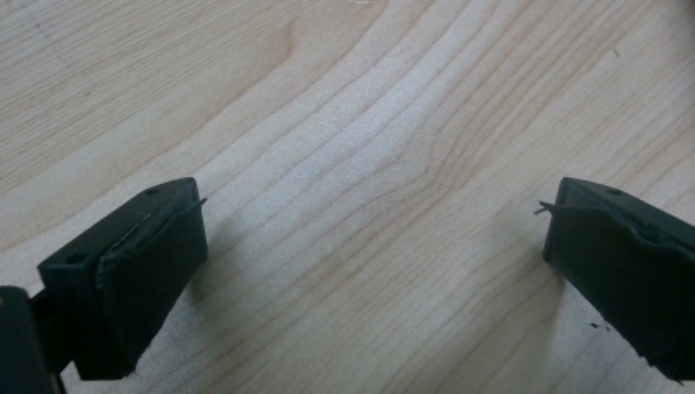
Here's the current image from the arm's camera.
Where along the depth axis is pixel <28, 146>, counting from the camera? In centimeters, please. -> Somewhere near 10 centimeters.
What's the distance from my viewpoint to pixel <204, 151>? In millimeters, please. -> Roughly 104 millimeters.
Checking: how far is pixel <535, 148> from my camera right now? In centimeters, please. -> It's about 11 centimeters away.
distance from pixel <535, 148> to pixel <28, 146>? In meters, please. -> roughly 0.15 meters
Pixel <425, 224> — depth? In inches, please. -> About 4 inches from the camera.
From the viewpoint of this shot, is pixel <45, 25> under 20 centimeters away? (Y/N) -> Y
